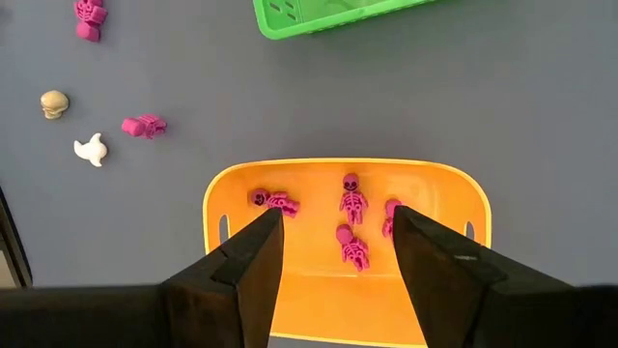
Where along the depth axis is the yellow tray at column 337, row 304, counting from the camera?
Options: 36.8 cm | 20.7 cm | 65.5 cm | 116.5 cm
20.7 cm
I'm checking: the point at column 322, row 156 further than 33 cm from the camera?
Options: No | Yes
No
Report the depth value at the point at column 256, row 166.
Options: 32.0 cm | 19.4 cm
19.4 cm
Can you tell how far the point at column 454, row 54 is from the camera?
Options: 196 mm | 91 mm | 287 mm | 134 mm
196 mm
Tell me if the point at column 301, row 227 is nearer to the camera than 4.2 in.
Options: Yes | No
No
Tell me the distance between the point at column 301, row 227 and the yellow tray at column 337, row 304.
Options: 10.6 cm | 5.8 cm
5.8 cm
